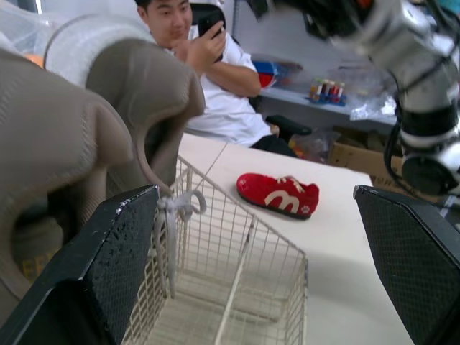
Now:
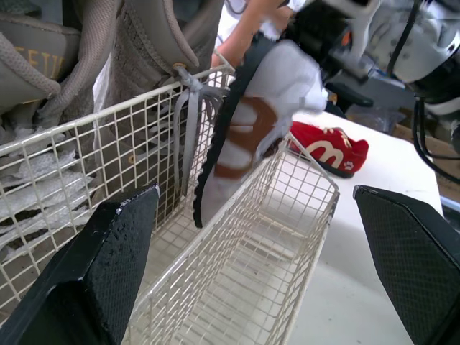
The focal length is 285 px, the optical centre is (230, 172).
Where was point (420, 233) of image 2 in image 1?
on the gripper
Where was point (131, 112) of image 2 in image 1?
hidden
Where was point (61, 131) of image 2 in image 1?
hidden
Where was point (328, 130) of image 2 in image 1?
[281, 179]
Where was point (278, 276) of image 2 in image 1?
[270, 344]
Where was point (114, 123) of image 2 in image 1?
hidden
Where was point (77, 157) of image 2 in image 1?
hidden
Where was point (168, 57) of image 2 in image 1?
hidden
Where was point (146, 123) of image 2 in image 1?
hidden
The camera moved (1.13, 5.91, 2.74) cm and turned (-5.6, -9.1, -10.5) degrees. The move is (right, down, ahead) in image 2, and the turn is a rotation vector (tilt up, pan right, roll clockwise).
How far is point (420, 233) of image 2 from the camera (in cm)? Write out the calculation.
Same point in image 1: it moves with the camera, so can't triangulate
Depth ≈ 6.6 cm
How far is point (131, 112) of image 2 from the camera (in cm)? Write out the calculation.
Same point in image 1: hidden, so can't triangulate
Depth ≈ 17.5 cm
